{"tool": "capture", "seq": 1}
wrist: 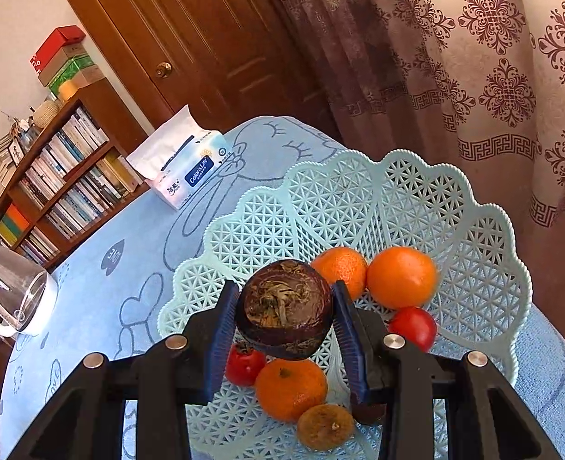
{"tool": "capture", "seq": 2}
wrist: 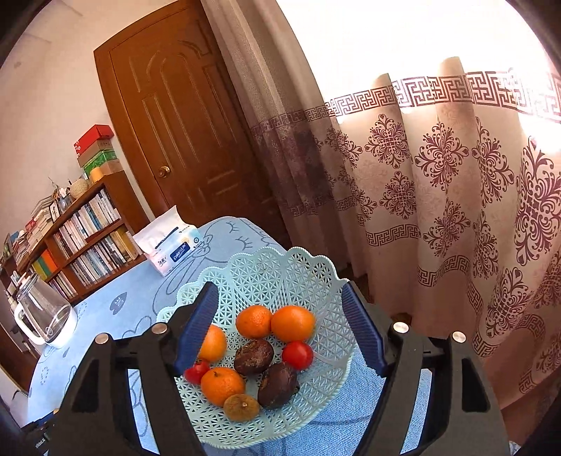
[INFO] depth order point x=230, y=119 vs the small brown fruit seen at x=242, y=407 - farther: Point x=230, y=119.
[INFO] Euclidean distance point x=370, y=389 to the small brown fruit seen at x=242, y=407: 10.0 cm.
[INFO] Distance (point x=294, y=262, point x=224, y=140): 114.7 cm.
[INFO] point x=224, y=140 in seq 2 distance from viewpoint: 117.7 cm.
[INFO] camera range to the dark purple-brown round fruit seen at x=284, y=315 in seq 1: 10.2 cm.
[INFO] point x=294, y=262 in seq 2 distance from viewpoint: 23.7 cm.
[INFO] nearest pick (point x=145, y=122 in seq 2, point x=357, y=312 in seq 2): Point x=357, y=312 in seq 2.
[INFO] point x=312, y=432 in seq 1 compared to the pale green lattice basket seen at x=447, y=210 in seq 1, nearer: Point x=312, y=432 in seq 1.
